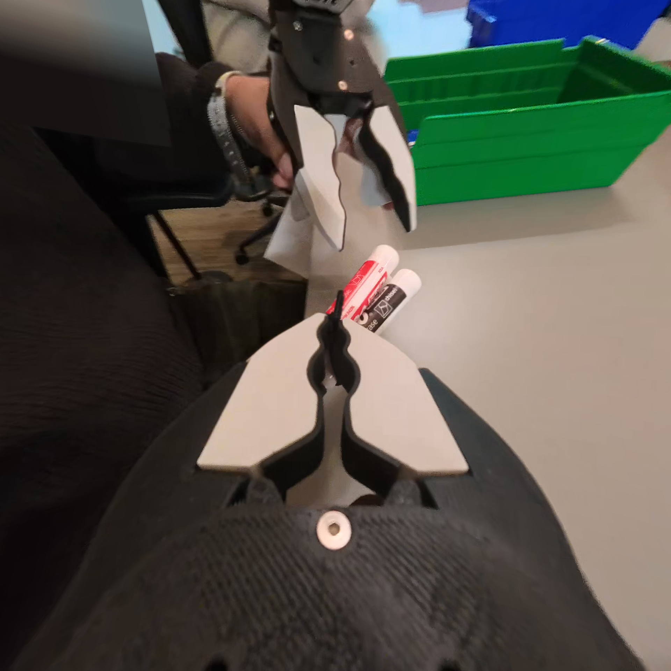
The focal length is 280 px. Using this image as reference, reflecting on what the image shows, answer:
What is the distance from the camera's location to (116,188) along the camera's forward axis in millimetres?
307

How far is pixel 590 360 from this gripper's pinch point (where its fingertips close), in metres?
0.23

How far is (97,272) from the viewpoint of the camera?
9.83 inches

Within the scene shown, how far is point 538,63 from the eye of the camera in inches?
15.89

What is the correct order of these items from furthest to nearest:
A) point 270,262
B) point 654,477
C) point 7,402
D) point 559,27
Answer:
point 270,262, point 559,27, point 654,477, point 7,402

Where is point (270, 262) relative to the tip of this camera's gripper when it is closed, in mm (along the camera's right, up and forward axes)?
(-317, 348, 1226)

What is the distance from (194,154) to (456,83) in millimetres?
396

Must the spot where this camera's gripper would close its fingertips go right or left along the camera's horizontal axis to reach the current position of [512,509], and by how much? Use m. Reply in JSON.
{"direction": "right", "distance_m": 0.037}

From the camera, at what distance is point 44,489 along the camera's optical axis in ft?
0.57

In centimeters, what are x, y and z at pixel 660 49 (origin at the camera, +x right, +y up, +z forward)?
(61.4, 54.1, 53.2)

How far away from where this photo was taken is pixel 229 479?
62 millimetres

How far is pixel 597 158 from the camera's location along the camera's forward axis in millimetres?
327

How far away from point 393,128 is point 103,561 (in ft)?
0.89

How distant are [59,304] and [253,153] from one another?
0.667 feet

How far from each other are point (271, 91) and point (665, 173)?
524 mm

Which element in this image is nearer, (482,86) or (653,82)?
(653,82)

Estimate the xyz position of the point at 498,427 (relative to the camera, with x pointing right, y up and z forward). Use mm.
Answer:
(122, -69, 210)

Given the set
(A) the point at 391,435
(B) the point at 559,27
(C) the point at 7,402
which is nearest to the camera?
(A) the point at 391,435

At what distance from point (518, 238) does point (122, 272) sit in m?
0.42

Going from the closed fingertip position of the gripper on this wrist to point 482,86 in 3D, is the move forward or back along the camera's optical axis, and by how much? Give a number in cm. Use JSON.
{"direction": "forward", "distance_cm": 27.4}

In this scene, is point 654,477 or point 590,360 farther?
point 590,360

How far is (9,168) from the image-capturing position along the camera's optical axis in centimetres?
20.0

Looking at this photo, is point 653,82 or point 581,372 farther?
point 653,82

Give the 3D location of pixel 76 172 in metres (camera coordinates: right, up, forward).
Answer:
(-0.257, 0.162, 0.279)

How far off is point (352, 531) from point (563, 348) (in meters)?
0.28

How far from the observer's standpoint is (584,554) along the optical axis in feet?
0.55

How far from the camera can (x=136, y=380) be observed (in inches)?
8.51
